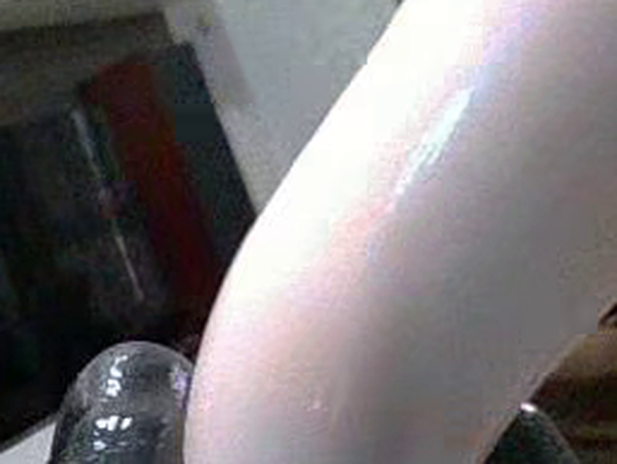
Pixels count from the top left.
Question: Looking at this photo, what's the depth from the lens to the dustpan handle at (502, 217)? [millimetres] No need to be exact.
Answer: 61 millimeters

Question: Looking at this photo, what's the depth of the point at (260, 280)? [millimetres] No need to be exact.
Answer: 67 millimeters

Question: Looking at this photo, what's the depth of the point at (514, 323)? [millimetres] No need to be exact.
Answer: 62 millimeters

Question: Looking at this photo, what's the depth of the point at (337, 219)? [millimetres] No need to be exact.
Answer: 63 millimeters

